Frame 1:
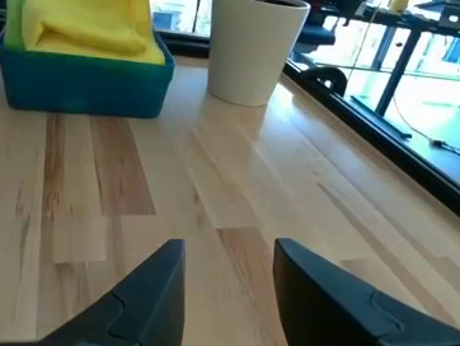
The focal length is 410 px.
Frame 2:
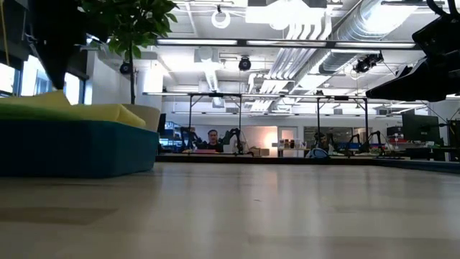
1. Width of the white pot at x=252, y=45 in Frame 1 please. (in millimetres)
104
